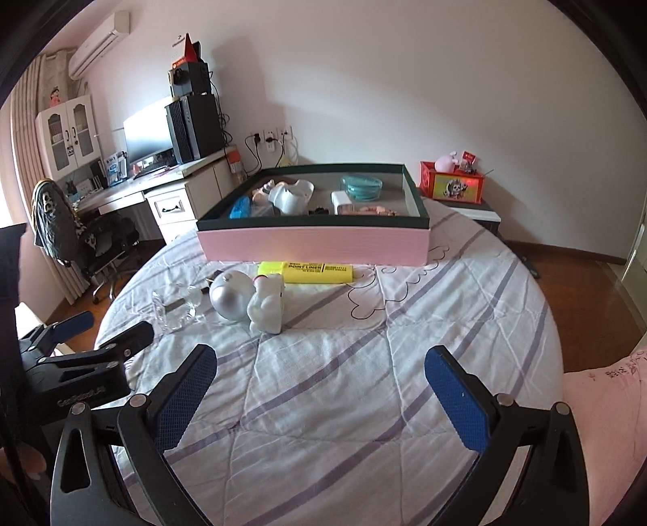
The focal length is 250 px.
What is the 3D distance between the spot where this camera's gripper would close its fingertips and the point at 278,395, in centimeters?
6.2

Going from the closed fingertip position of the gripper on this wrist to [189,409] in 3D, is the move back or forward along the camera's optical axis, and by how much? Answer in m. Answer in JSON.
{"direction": "back", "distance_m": 0.053}

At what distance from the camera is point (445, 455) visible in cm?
10.8

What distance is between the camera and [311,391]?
160 mm

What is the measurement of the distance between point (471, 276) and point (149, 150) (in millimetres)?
1806

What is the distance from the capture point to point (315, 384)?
0.539 feet

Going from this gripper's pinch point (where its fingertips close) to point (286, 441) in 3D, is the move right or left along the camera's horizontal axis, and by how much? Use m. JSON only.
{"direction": "left", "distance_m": 0.021}

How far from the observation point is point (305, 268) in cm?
25.4

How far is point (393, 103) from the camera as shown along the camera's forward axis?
1.03 m

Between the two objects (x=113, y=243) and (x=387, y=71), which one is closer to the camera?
(x=387, y=71)

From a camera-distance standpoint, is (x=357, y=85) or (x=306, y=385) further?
(x=357, y=85)

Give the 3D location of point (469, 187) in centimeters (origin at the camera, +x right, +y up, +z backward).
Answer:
(76.5, 45.6, -104.0)

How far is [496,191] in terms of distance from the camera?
46.47 inches

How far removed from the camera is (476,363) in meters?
0.15

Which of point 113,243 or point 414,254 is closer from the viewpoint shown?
point 414,254

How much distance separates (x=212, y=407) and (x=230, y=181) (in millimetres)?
1377

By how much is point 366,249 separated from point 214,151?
1276 mm

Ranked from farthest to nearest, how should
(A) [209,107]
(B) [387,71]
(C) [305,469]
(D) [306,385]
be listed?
(A) [209,107]
(B) [387,71]
(D) [306,385]
(C) [305,469]

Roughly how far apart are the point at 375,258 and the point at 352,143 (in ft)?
3.91

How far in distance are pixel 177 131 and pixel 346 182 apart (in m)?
1.10

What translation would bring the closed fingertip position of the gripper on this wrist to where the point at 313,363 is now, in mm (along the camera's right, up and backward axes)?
(-5, -28, -50)

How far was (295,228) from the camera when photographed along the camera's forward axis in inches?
10.16

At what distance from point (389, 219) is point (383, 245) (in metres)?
0.03

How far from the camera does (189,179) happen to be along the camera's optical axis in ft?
3.17

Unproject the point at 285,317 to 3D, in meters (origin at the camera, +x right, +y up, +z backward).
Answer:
(-0.029, -0.035, -0.220)

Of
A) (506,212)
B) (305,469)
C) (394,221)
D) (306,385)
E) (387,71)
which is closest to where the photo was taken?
(305,469)

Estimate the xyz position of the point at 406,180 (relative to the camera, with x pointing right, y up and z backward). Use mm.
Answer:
(142, 157, -365)
